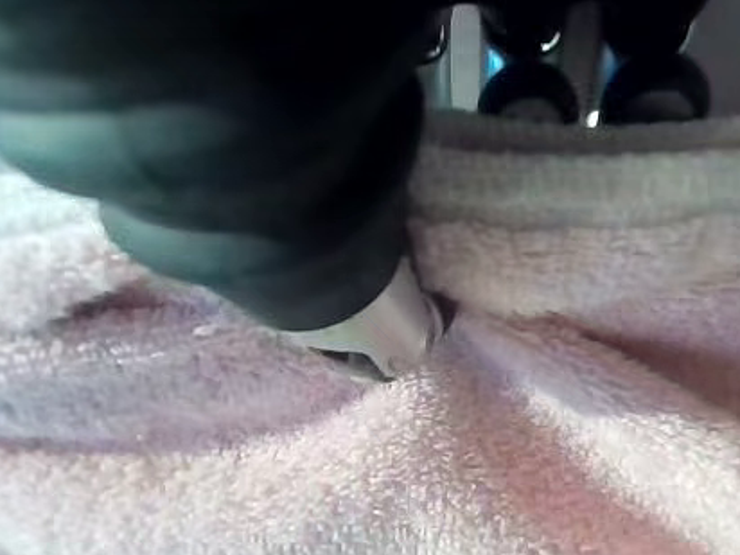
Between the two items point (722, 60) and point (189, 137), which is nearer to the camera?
point (189, 137)

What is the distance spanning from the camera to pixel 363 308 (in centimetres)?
9.3

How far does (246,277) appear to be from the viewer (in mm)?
77

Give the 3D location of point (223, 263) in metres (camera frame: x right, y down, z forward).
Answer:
(-0.019, -0.002, 0.074)

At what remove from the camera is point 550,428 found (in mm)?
97

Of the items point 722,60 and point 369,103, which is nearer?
point 369,103

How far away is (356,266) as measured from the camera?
85 mm

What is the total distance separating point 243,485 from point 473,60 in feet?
0.31

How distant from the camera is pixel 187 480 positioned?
0.10 m

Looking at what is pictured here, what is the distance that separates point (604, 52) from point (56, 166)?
9.3cm

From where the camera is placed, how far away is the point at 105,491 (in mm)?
98

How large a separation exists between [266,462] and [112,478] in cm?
2.6

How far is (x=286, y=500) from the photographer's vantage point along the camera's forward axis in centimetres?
9.6

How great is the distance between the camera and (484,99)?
0.11 m

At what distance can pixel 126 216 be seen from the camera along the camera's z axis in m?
0.07

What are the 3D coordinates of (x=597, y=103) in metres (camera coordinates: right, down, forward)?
(0.046, -0.035, 0.106)

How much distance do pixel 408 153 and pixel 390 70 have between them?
0.046 ft

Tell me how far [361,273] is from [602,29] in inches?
2.41

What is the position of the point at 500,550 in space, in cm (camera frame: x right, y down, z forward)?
(2.4, 5.1, 9.7)

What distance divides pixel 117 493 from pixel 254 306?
0.04m
